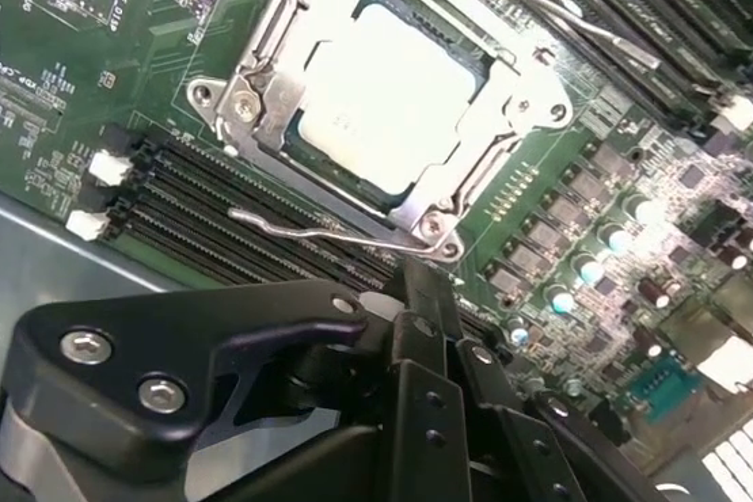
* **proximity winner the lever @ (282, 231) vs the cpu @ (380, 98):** cpu
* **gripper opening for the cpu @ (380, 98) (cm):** 5
